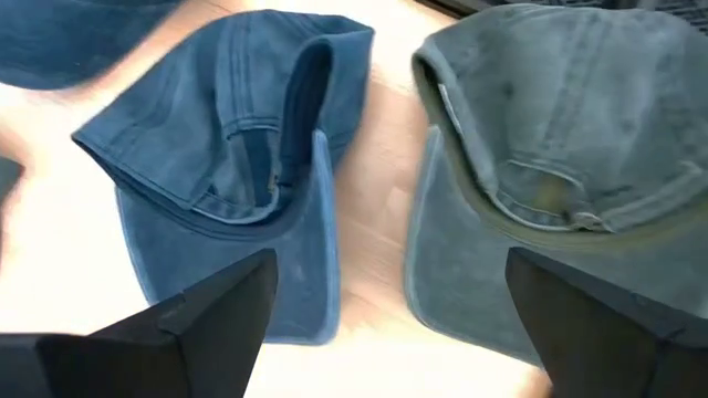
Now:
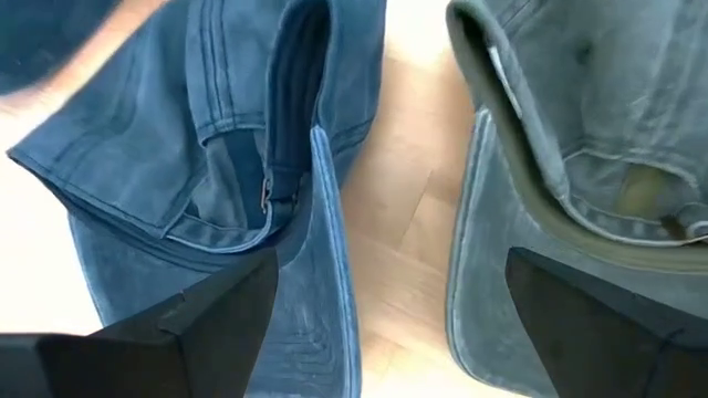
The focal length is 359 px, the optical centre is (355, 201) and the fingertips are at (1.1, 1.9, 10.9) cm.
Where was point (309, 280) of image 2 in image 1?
[304, 246]
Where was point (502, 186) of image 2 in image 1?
[447, 181]
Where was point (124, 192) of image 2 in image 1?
[162, 172]
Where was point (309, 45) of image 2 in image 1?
[315, 72]
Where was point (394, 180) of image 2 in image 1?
[370, 174]
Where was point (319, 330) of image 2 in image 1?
[310, 282]
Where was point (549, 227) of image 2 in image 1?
[481, 213]
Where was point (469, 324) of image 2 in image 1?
[420, 282]
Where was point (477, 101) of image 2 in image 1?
[430, 119]
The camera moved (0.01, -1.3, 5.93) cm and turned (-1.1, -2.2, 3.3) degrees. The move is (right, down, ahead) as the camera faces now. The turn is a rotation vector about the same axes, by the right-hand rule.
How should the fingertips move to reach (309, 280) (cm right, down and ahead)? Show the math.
Same point in image 1: (304, 246)
Lens distortion: small
With the camera's turn undone = (304, 246) rotated by (1.1, 2.2, -3.3) degrees = (321, 241)
Parallax in y = 241 - 280 = -39 px
Pixels from centre = 241 - 201 = 40 px
Depth = (focal length · move down - pixels from centre · move ahead) / parallax = (359 · (-1.3) - 40 · 5.93) / (-39) = (-466.7 - 237.2) / (-39) = -703.9 / (-39) = 18.0 cm
Right of the camera = (x - centre x) · depth / focal length = (309 - 355) · 18.0 / 359 = -2.3 cm
Down from the camera = (y - centre y) · depth / focal length = (280 - 201) · 18.0 / 359 = 4.0 cm
Offset = (right, down, depth) - fingertips = (-2.3, 4.0, 18.0) - (1.1, 1.9, 10.9) = (-3.4, 2.1, 7.1) cm
Would the fingertips close on that exact spot? no
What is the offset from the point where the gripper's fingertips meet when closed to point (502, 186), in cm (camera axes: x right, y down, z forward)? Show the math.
Same point in image 1: (447, 181)
Lens distortion: small
With the camera's turn undone = (447, 181) rotated by (1.1, 2.2, -3.3) degrees = (460, 168)
Parallax in x = 460 - 502 = -42 px
Pixels from centre = 460 - 355 = 105 px
Depth = (focal length · move right - pixels from centre · move ahead) / parallax = (359 · 0.01 - 105 · 5.93) / (-42) = (3.59 - 622.65) / (-42) = -619.06 / (-42) = 14.7 cm
Right of the camera = (x - centre x) · depth / focal length = (502 - 355) · 14.7 / 359 = 6.0 cm
Down from the camera = (y - centre y) · depth / focal length = (186 - 201) · 14.7 / 359 = -0.6 cm
Offset = (right, down, depth) - fingertips = (6.0, -0.6, 14.7) - (1.1, 1.9, 10.9) = (4.9, -2.5, 3.8) cm
Would the fingertips close on that exact spot? no
